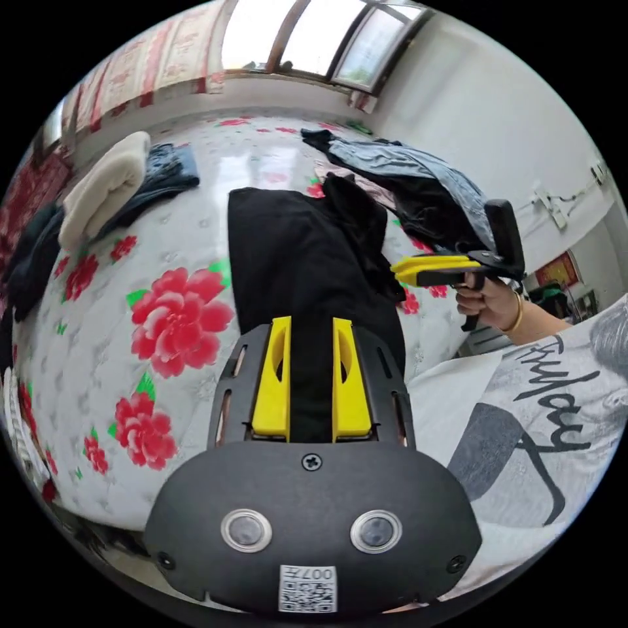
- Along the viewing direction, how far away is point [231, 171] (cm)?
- Approx. 44.1 centimeters
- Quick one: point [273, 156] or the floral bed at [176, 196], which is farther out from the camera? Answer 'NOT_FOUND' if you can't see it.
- Point [273, 156]
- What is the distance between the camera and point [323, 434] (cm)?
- Approx. 24.1 centimeters
